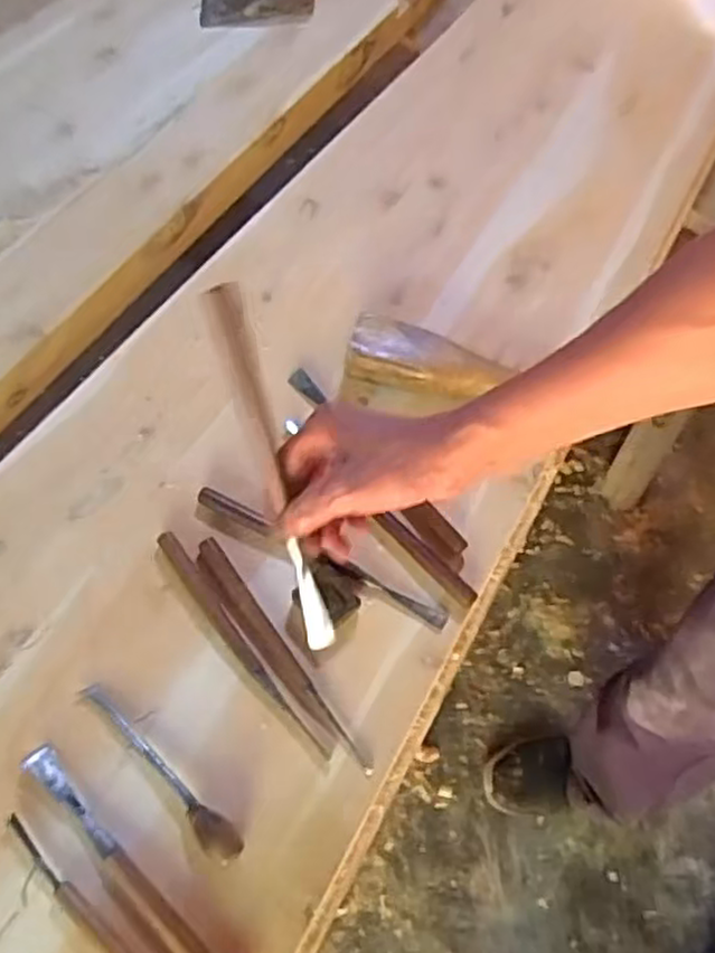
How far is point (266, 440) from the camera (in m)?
0.521
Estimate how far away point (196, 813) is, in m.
0.637
